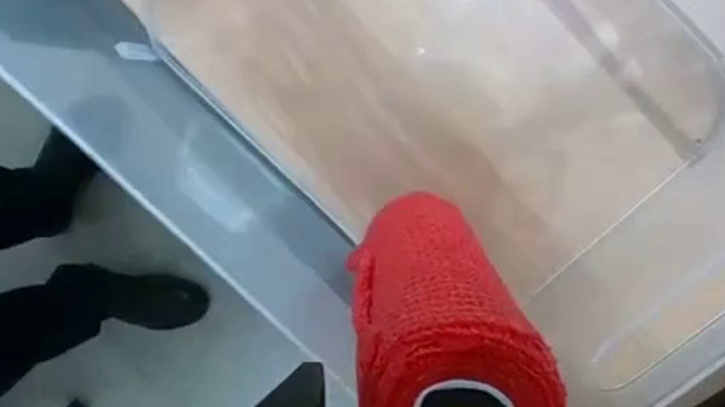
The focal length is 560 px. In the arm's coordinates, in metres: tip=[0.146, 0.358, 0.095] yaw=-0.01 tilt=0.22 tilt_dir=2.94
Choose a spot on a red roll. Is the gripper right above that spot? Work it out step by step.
Red roll: pixel (447, 336)
Spot straight below the gripper: (370, 384)
Gap right in the image ≈ 0.013 m
Gap up in the image ≈ 0.016 m
Image right, in the arm's axes = (cos(yaw), sin(yaw)) = (cos(-0.01), sin(-0.01)) = (1.000, -0.010)
Image up, in the arm's axes = (-sin(yaw), cos(yaw)) = (0.010, 1.000)
Move = gap right × image right + gap up × image up = 0.013 × (1.000, -0.010) + 0.016 × (0.010, 1.000) = (0.013, 0.016) m
Goal = tip + move = (0.146, 0.358) + (0.013, 0.016) = (0.159, 0.374) m
Distance to move = √(0.013² + 0.016²) = 0.021 m
Lined up (within 0.02 m)? 0.021 ≥ 0.02, so no
